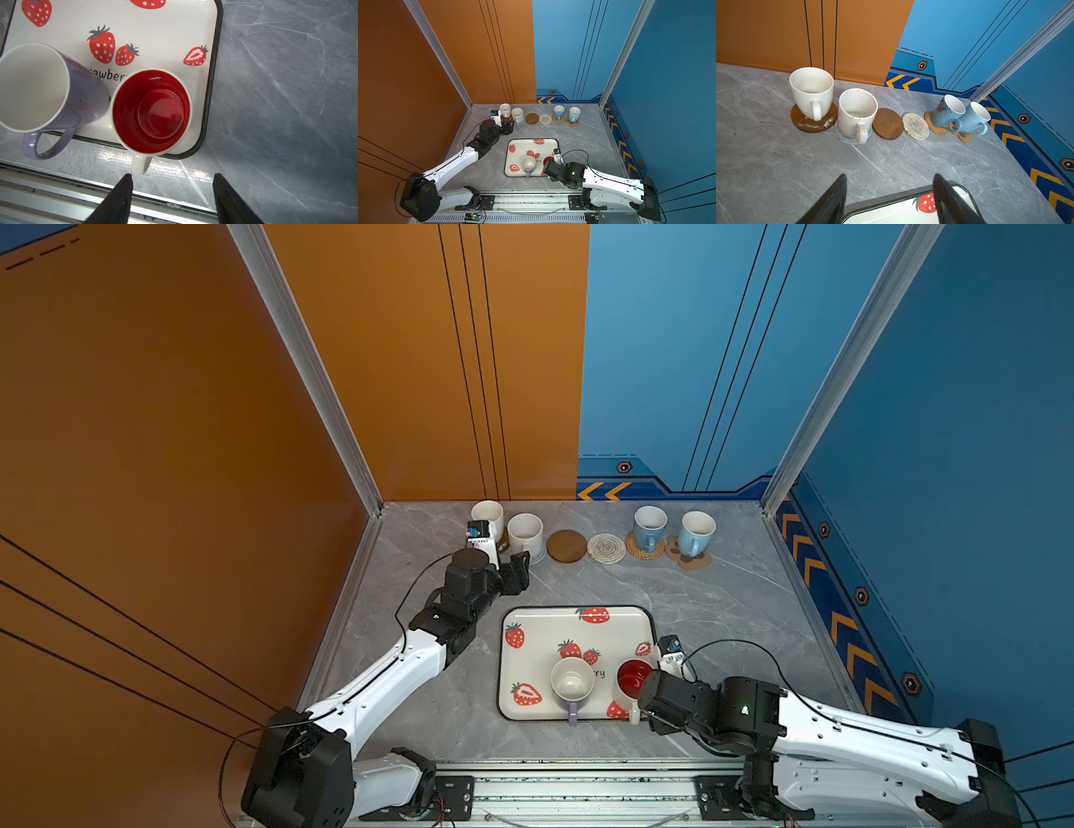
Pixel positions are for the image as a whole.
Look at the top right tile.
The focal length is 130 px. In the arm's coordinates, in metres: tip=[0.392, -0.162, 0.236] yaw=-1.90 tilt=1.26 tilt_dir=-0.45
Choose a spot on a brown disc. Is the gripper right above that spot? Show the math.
Brown disc: at (887, 124)
Spot straight below the gripper: (849, 218)
Gap right in the image ≈ 0.072 m
Gap up in the image ≈ 0.220 m
Image right, in the arm's axes = (cos(yaw), sin(yaw)) = (cos(-1.90), sin(-1.90)) = (-0.323, -0.946)
Image up, in the arm's axes = (-sin(yaw), cos(yaw)) = (0.946, -0.323)
Move = gap right * image right + gap up * image up = 0.072 * (-0.323, -0.946) + 0.220 * (0.946, -0.323) = (0.185, -0.139) m
New position = tip + move = (0.392, -0.162) + (0.185, -0.139) = (0.577, -0.301) m
Distance to move = sqrt(0.185^2 + (-0.139)^2) = 0.231 m
Lined up (within 0.02 m)? 0.231 >= 0.02, so no
